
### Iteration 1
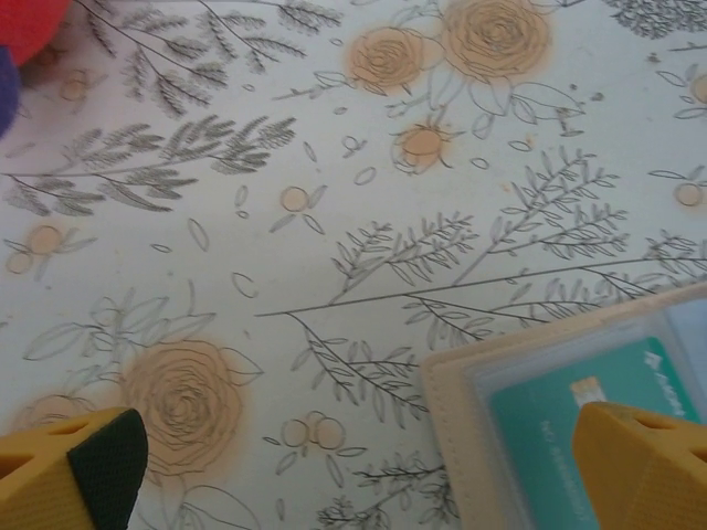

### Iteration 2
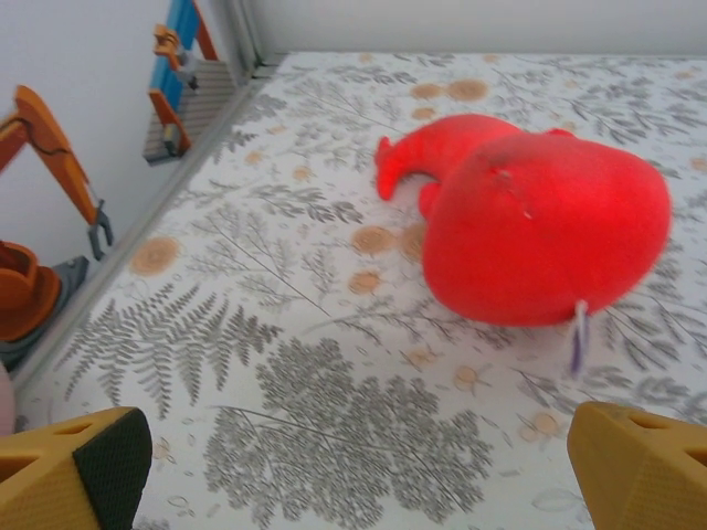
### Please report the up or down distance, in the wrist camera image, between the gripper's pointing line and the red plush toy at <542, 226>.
3 mm up

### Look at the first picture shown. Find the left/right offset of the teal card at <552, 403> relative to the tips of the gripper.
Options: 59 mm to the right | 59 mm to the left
59 mm to the right

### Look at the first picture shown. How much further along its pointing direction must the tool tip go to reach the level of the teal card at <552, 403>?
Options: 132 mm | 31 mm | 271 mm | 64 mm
31 mm

